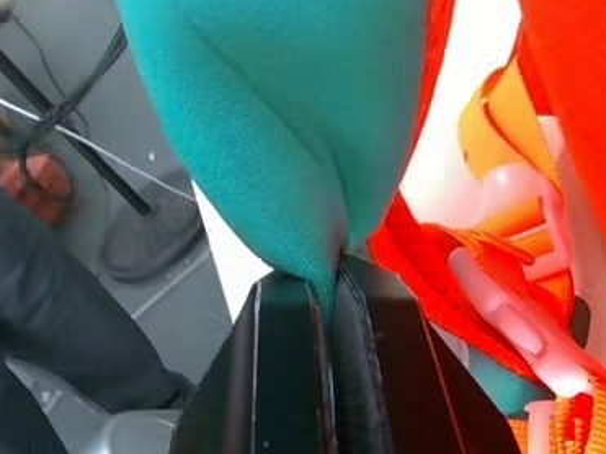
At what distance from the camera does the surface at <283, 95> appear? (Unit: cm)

Around 8.2 cm.

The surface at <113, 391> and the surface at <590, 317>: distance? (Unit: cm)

73.0 cm or so.

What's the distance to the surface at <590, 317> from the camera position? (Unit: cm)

The depth is 20.8 cm.

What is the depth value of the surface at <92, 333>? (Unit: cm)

Roughly 77.9 cm.

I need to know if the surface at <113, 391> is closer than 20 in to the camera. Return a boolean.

false

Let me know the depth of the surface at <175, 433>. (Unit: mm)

Somewhere near 66 mm.

